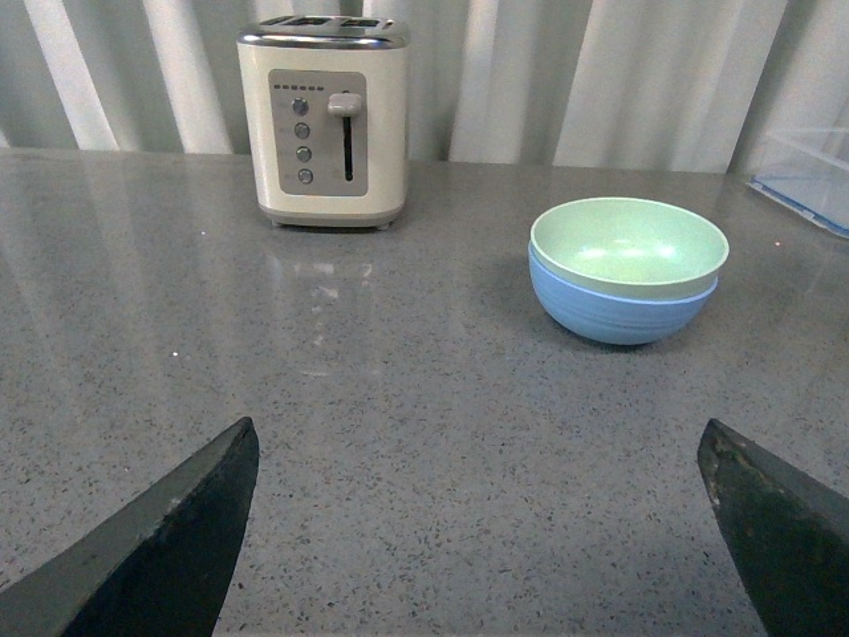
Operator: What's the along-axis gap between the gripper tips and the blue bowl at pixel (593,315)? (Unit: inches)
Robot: 9
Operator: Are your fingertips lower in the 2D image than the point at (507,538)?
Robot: no
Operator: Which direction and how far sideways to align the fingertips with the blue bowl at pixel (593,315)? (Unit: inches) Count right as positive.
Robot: 4
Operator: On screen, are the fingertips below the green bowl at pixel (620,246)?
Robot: yes
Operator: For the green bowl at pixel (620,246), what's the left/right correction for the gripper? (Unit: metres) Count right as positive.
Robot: 0.16
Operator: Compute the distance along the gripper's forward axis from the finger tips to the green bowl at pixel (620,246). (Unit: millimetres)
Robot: 341
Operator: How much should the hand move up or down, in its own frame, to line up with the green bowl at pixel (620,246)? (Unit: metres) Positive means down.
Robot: 0.09
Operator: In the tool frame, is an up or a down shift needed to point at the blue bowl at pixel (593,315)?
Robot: down
